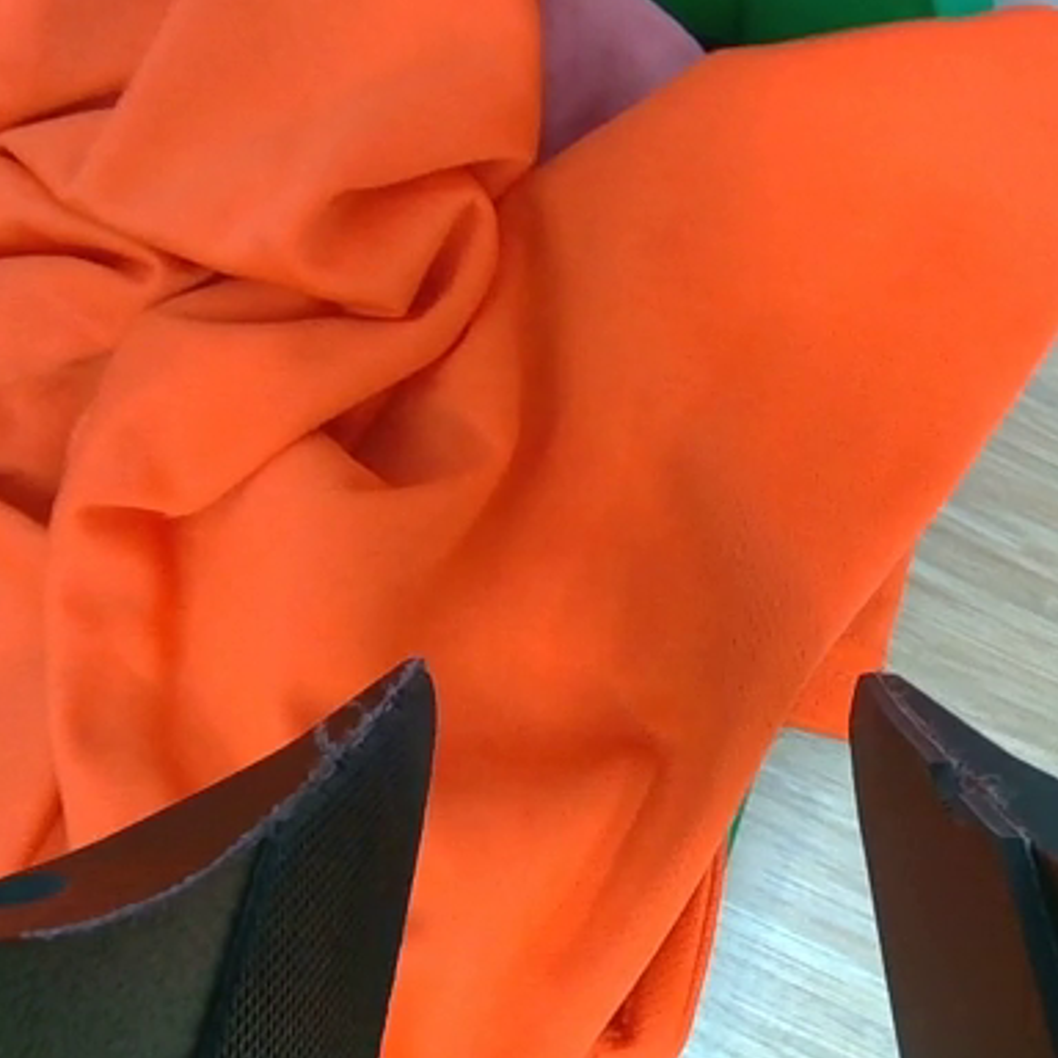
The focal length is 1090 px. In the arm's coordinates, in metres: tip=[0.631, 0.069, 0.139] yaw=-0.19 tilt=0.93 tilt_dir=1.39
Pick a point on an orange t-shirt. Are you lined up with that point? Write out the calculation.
Orange t-shirt: pixel (618, 442)
Going straight down, the gripper lands at: (655, 673)
Error right in the picture ≈ -0.007 m
Error up in the picture ≈ 0.041 m
Picture right, in the arm's axes = (cos(yaw), sin(yaw)) = (cos(-0.19), sin(-0.19)) = (0.982, -0.189)
Picture up, in the arm's axes = (-sin(yaw), cos(yaw)) = (0.189, 0.982)
Move = error right × picture right + error up × picture up = -0.007 × (0.982, -0.189) + 0.041 × (0.189, 0.982) = (0.001, 0.042) m
Target = tip + move = (0.631, 0.069) + (0.001, 0.042) = (0.632, 0.111) m
Distance to move = √(0.001² + 0.042²) = 0.042 m
Lined up (within 0.02 m)? 0.042 ≥ 0.02, so no
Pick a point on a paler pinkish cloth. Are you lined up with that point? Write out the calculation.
Paler pinkish cloth: pixel (618, 42)
Going straight down, the gripper lands at: (655, 673)
Error right in the picture ≈ -0.008 m
Error up in the picture ≈ 0.121 m
Picture right, in the arm's axes = (cos(yaw), sin(yaw)) = (cos(-0.19), sin(-0.19)) = (0.982, -0.189)
Picture up, in the arm's axes = (-sin(yaw), cos(yaw)) = (0.189, 0.982)
Move = error right × picture right + error up × picture up = -0.008 × (0.982, -0.189) + 0.121 × (0.189, 0.982) = (0.015, 0.120) m
Target = tip + move = (0.631, 0.069) + (0.015, 0.120) = (0.646, 0.189) m
Distance to move = √(0.015² + 0.120²) = 0.121 m
Lined up (within 0.02 m)? 0.121 ≥ 0.02, so no
